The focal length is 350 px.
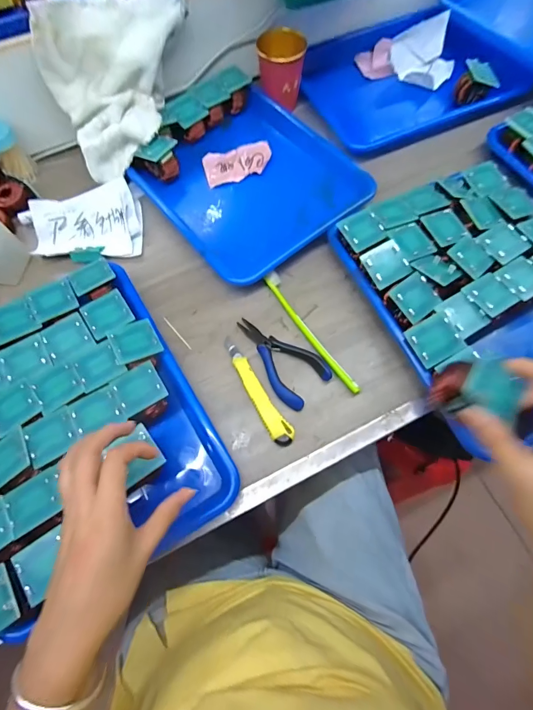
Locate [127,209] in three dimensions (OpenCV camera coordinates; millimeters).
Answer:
(-189, -197, 483)

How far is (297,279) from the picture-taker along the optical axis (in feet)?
1.519

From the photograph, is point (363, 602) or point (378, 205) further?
point (378, 205)

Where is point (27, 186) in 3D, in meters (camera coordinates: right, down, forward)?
(-0.343, -0.242, 0.509)

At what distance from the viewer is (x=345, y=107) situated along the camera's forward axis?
595mm

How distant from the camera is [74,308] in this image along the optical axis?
39.8cm

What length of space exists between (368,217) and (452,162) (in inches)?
9.35

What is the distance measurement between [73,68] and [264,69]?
0.877ft

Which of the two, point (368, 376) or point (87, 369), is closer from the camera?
point (87, 369)

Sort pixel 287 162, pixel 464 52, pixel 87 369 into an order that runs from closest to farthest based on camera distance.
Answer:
pixel 87 369, pixel 287 162, pixel 464 52

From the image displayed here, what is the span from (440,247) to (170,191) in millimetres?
374

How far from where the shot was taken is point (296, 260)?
474 millimetres

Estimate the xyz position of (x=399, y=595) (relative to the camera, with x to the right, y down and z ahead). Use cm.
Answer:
(15.5, 28.0, 40.8)

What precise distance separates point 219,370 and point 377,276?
21.1cm

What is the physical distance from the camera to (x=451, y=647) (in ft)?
2.831

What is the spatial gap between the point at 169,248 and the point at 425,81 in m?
0.515

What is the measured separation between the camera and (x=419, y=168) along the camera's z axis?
562 millimetres

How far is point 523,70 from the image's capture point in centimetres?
57.9

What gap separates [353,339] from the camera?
17.02 inches

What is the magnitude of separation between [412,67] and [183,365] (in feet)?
2.091

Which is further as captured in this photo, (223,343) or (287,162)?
(287,162)

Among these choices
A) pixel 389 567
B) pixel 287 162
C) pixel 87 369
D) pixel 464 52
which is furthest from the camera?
pixel 464 52

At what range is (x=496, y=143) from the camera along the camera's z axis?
51.9cm
